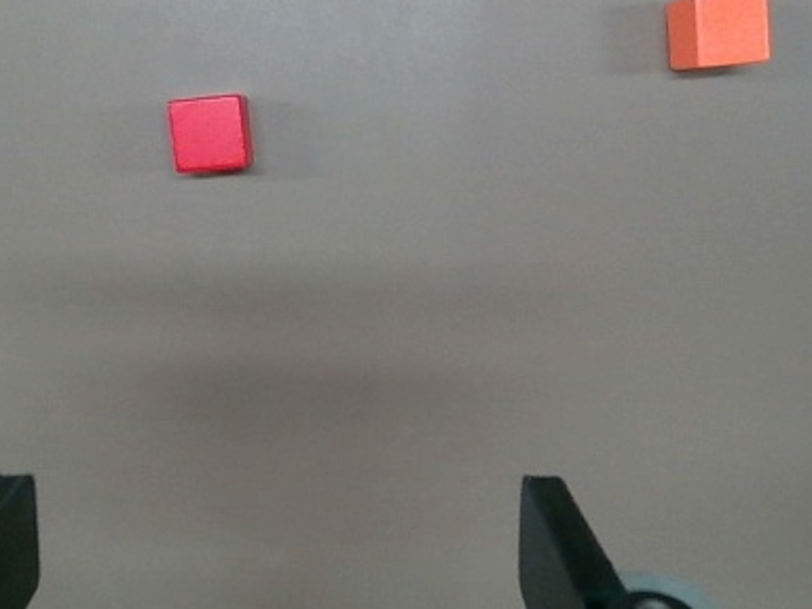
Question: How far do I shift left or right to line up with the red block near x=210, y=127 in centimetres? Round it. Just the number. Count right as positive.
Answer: -7

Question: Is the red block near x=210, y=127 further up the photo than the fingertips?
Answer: yes

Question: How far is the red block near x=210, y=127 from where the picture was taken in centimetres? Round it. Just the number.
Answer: 54

